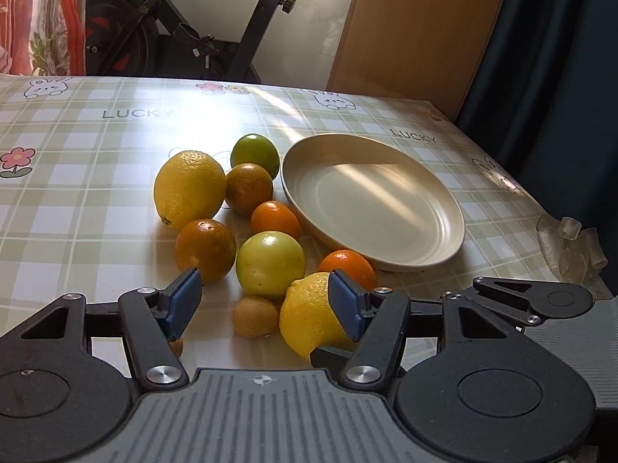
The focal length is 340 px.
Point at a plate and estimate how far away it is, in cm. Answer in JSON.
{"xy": [366, 198], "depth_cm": 33.0}
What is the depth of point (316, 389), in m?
0.055
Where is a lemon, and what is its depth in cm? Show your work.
Pixel: (191, 184)
Endpoints: (153, 199), (224, 175)
Size in the image = sqrt((224 - 153)**2 + (199 - 175)**2) = 75 px
Actual size ~ 5.5 cm
Depth = focal length * actual size / size in the image = 340 * 5.5 / 75 = 24.9 cm
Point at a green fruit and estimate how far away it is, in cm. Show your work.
Pixel: (256, 149)
Endpoints: (234, 147), (279, 160)
Size in the image = sqrt((279 - 234)**2 + (160 - 147)**2) = 47 px
Actual size ~ 4.3 cm
Depth = focal length * actual size / size in the image = 340 * 4.3 / 47 = 31.1 cm
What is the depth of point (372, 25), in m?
0.612
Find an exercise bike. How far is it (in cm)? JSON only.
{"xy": [128, 11], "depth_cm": 99.5}
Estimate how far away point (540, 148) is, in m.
0.447
